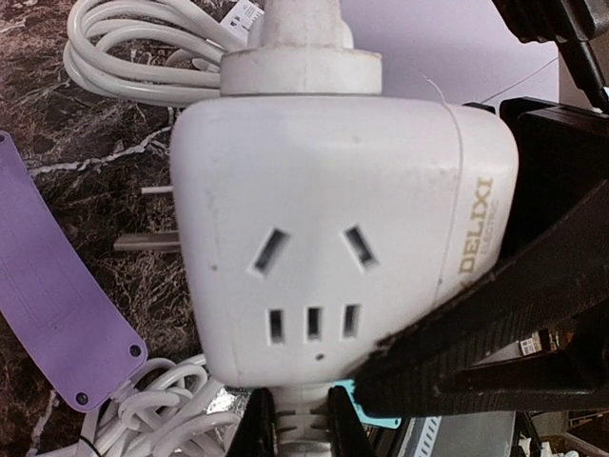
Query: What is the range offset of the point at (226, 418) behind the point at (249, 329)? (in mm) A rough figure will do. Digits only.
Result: 88
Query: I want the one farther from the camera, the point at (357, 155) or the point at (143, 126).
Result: point at (143, 126)
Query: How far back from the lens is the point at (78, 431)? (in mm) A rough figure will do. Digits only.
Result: 131
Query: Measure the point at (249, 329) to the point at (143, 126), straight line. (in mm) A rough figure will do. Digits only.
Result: 235
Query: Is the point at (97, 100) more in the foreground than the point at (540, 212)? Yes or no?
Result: No
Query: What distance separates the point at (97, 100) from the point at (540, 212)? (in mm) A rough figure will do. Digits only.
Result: 280
